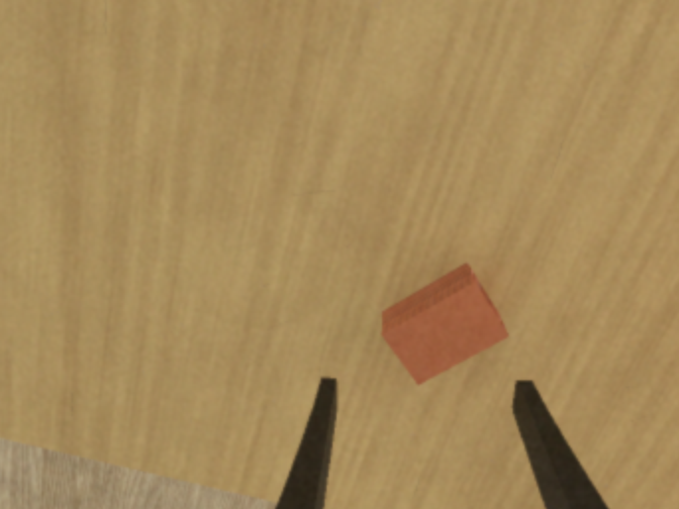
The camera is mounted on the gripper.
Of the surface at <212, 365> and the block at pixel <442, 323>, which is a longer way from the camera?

The surface at <212, 365>.

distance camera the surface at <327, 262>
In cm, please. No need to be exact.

Approx. 22 cm.

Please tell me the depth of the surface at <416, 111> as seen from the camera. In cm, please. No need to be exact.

Approx. 20 cm.

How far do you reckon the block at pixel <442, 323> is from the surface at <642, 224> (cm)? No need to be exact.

Approx. 9 cm.

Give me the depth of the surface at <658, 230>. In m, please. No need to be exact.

Approx. 0.20 m.

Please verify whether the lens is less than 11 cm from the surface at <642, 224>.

No.

